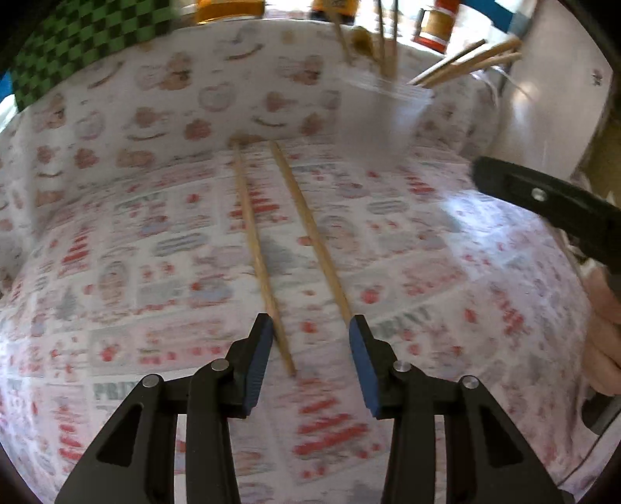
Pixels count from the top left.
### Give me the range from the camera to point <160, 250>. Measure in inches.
About 5.9 in from the camera.

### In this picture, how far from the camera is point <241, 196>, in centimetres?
Roughly 19.0 cm.

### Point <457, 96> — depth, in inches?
The camera is 10.5 in from point <457, 96>.

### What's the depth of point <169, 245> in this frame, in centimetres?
It's about 15.4 cm away.

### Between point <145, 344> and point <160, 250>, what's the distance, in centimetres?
Close to 7.1 cm.

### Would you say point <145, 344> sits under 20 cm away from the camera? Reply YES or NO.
YES.

